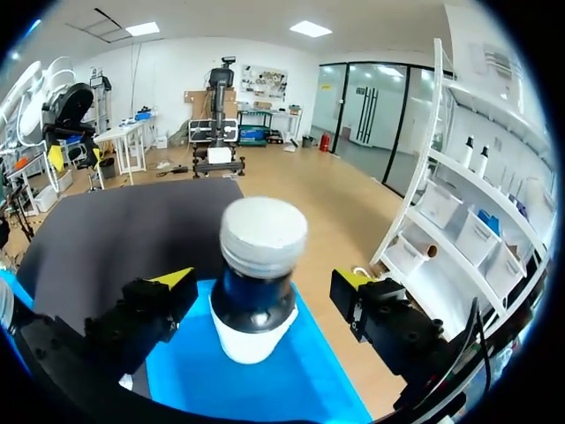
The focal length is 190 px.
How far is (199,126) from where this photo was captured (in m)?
2.939

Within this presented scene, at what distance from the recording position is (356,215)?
196.7 centimetres

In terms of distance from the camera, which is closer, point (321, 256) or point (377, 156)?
point (321, 256)

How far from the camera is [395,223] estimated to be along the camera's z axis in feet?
3.604

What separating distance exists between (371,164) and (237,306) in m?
3.692

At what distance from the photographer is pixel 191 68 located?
274.1cm

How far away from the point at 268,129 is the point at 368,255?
10.922 ft

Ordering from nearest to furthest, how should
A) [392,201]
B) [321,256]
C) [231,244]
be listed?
1. [231,244]
2. [321,256]
3. [392,201]

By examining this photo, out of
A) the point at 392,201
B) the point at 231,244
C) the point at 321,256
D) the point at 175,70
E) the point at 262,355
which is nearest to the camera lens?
the point at 231,244

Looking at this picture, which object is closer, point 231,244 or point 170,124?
point 231,244

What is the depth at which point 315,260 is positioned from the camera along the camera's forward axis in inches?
54.06

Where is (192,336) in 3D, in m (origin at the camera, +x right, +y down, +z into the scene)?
(-0.102, 0.168, 0.183)

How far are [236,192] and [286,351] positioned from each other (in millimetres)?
416

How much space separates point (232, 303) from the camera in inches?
3.62

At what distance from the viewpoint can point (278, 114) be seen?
12.717ft

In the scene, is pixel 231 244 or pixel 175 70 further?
pixel 175 70

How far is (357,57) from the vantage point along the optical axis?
2.640 m

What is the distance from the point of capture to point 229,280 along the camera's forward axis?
8.3 centimetres

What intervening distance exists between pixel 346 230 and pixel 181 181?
62.68 inches

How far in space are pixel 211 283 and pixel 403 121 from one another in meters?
3.373

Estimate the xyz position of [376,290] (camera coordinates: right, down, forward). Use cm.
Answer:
(4.5, 3.6, 6.6)

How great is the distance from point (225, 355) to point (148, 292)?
181 millimetres

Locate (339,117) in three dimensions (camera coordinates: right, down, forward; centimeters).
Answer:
(148.4, -197.0, 358.6)
